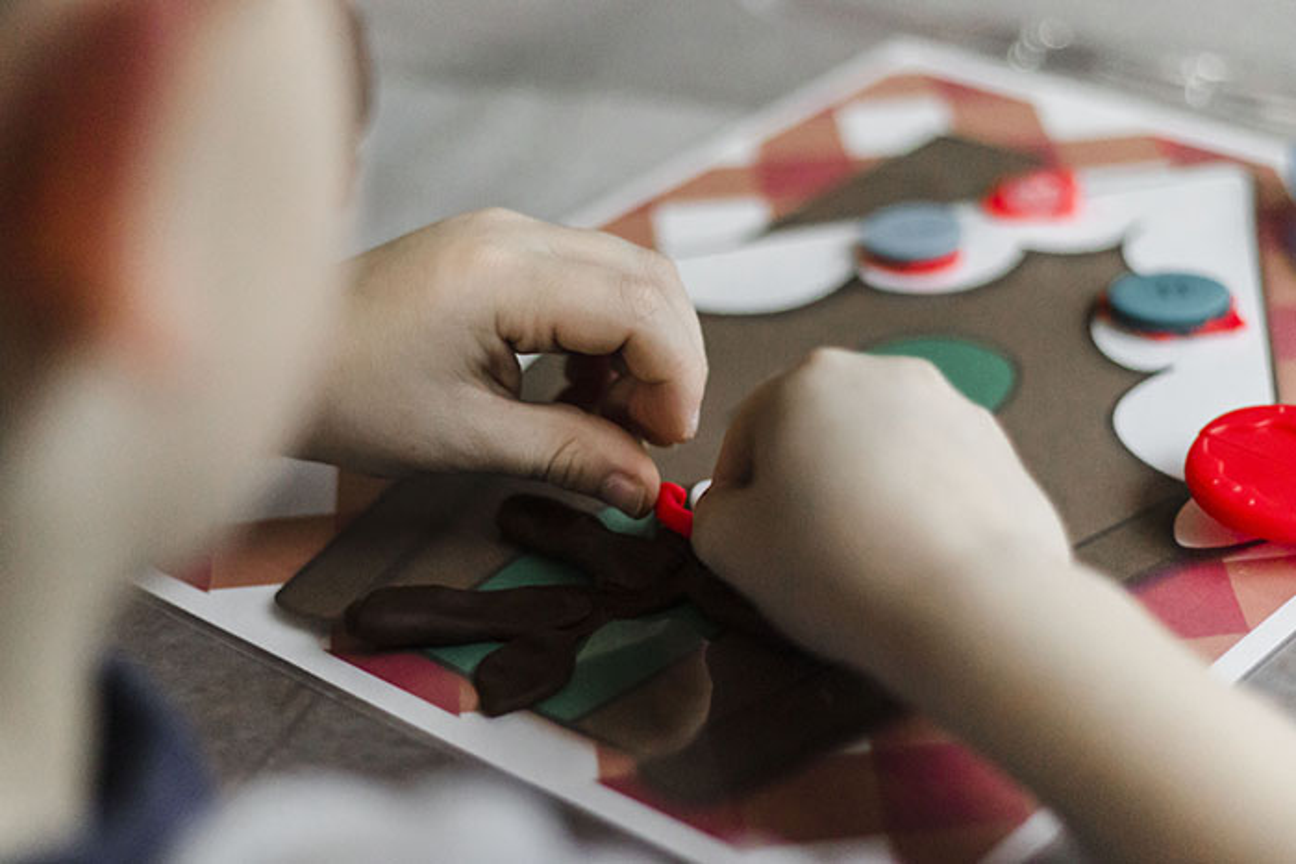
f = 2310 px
The physical length of the red playdough piece at (x=913, y=265) comes to roughly 2.1cm.
The red playdough piece at (x=913, y=265) sits 53.6cm from the camera.
